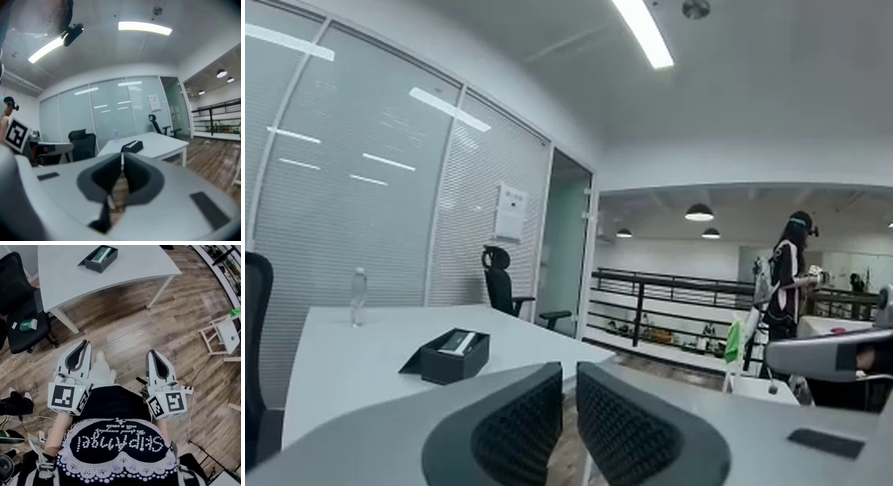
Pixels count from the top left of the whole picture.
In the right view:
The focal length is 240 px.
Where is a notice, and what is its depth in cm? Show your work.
Pixel: (510, 214)
Edge pixels: (507, 240), (513, 187)
Apparent span = sqrt((513 - 507)**2 + (240 - 187)**2) = 53 px
Real span ~ 46.9 cm
Distance = focal length * real span / apparent span = 240 * 46.9 / 53 = 212.4 cm
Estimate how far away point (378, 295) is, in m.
1.23
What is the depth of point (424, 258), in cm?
148.1
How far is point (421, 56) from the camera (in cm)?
126.7
